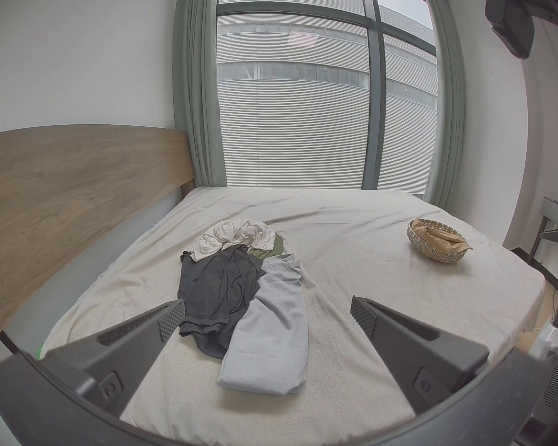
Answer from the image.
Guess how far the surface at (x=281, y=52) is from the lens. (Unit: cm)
110.1
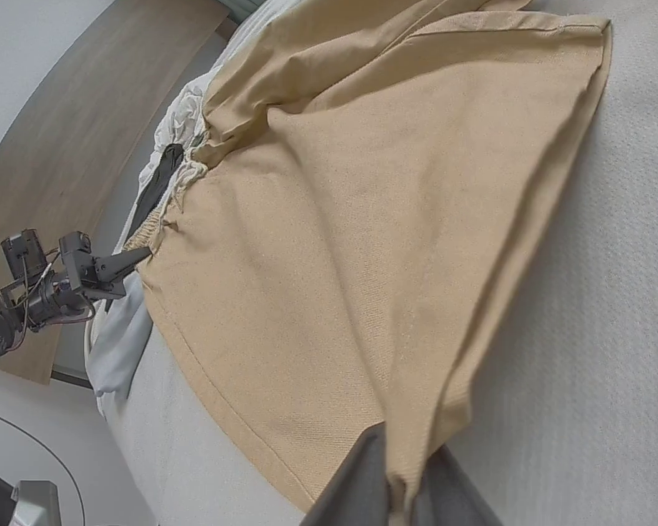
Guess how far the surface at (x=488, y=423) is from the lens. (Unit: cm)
8.6
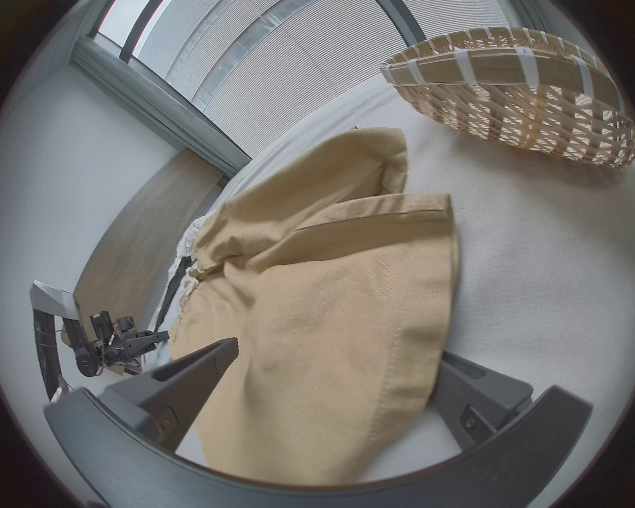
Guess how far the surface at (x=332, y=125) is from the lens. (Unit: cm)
33.1
